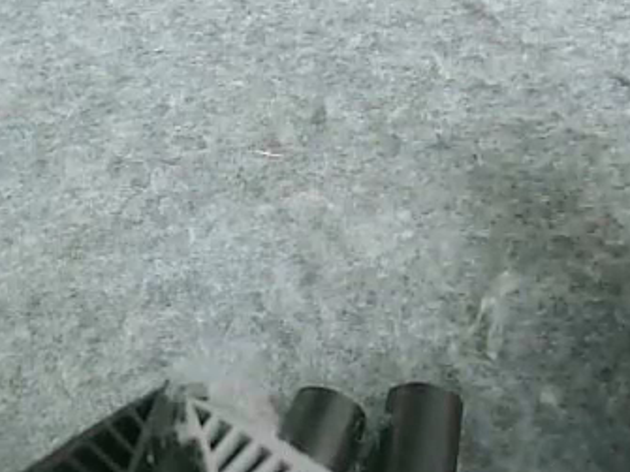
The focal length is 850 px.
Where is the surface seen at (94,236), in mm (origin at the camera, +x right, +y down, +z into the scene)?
(-67, 0, 254)

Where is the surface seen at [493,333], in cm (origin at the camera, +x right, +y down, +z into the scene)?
(4.6, 2.5, 22.5)

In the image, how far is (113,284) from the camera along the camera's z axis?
9.49 inches

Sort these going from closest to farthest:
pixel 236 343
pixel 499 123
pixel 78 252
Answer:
pixel 236 343 → pixel 78 252 → pixel 499 123

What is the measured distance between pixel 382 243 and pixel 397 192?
0.067 ft

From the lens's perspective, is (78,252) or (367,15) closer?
(78,252)

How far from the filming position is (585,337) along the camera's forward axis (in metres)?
0.223

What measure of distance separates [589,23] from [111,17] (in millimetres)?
175

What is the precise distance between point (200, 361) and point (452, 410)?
67 mm

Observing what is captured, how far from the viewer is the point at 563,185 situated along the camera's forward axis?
259 millimetres

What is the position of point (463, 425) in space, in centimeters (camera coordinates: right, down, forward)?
(3.5, 4.6, 20.7)

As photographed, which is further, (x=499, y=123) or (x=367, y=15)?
(x=367, y=15)

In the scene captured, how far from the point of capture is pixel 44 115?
0.294m

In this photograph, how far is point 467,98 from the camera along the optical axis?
287 mm

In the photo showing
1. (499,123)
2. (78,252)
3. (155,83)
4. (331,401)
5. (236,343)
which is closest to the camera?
(331,401)

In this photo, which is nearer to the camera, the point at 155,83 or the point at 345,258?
the point at 345,258

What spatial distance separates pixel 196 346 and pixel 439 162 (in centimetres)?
9.7

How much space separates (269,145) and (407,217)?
0.175 feet

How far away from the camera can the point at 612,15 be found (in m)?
0.312

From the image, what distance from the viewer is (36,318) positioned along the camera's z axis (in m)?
0.234

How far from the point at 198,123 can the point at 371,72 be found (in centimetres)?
6.3

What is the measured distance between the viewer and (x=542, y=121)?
0.912 feet

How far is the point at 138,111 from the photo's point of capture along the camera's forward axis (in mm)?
292
